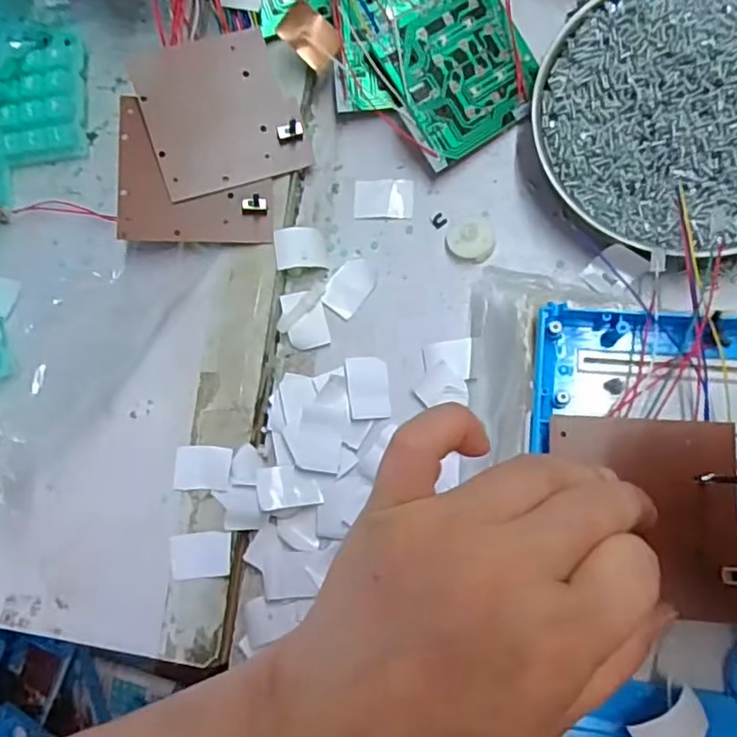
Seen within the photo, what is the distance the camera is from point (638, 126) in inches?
11.07

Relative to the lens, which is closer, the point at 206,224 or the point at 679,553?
the point at 679,553

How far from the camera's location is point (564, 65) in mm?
288

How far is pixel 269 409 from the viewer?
0.303m

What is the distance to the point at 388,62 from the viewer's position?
295mm

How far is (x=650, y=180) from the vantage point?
0.279m

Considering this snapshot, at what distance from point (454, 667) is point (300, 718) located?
0.051 meters

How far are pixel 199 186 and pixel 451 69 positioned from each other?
0.444 ft

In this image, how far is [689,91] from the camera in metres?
0.275

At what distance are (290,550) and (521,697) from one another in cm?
14.7

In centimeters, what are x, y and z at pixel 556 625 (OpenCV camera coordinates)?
(5.1, 6.9, 16.7)

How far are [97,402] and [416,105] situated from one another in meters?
0.214

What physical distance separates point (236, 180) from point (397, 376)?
0.413 ft

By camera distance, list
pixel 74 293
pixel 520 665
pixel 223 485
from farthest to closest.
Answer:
pixel 74 293
pixel 223 485
pixel 520 665

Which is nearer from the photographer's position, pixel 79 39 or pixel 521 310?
pixel 521 310

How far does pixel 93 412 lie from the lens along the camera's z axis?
0.310 metres

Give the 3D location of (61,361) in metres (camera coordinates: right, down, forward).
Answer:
(-0.158, -0.004, 0.318)

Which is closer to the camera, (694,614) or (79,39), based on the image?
(694,614)

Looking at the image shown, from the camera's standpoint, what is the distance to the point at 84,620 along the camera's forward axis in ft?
0.963

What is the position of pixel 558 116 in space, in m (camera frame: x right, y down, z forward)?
(0.087, -0.116, 0.284)

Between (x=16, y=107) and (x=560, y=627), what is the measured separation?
1.167 feet

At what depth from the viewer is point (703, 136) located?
27.0cm

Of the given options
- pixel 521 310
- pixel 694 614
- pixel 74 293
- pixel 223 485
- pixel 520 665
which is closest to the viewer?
pixel 520 665
